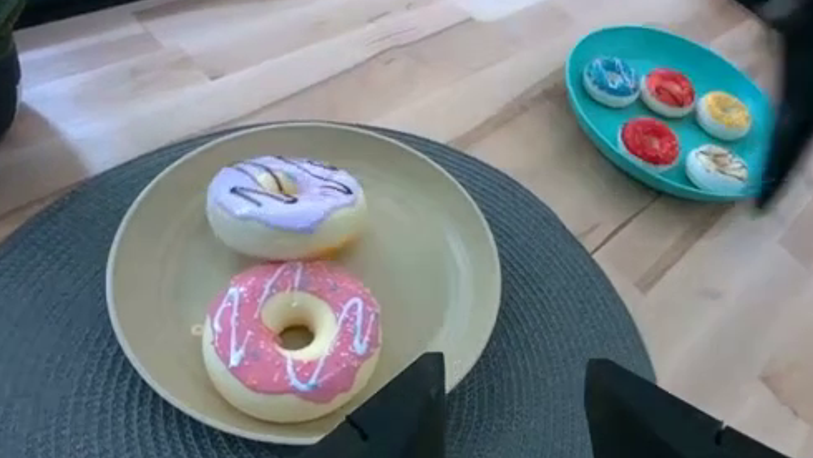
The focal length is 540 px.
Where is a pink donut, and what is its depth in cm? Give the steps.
Location: (287, 385)
Endpoints: (203, 345), (380, 338)
Span in pixels = √((380 − 203)² + (345 − 338)²) = 177 px
Actual span ≈ 8.0 cm
Depth = focal length × actual span / span in pixels = 540 × 8.0 / 177 = 24.4 cm
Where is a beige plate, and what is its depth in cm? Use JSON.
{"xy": [423, 256], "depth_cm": 32.5}
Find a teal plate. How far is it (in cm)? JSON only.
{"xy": [647, 47], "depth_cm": 48.7}
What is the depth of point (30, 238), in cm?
26.7
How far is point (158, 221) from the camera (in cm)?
27.1
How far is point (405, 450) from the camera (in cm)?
6.7
